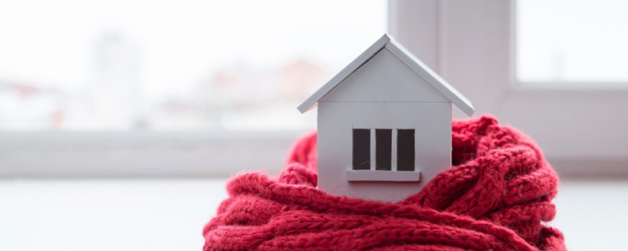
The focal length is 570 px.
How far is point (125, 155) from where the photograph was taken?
1.11 m

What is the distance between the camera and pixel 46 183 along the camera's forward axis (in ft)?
3.40

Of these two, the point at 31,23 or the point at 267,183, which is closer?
the point at 267,183

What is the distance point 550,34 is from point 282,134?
1.77 feet

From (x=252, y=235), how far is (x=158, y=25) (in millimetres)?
805

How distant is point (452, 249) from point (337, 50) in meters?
0.78

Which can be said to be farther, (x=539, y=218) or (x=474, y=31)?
(x=474, y=31)

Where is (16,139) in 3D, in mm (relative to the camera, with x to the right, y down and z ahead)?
(-585, 27, 1119)

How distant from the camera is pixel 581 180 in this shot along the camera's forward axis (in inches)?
40.1

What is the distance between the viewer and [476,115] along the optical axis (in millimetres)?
979

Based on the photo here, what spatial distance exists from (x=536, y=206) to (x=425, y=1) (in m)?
0.63

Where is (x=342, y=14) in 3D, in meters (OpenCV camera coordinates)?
(0.06, -0.22, 1.11)

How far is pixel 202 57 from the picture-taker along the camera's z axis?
3.71 feet

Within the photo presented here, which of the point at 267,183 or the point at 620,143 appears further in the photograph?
the point at 620,143

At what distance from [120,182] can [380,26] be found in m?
0.57

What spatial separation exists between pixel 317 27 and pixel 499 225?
2.53 ft

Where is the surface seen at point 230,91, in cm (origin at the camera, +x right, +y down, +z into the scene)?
(-17, -7, 115)

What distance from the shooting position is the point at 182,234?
2.06ft

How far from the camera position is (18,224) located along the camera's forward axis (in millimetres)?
693

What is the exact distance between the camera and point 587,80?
106 cm

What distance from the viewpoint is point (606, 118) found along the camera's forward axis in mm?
1032
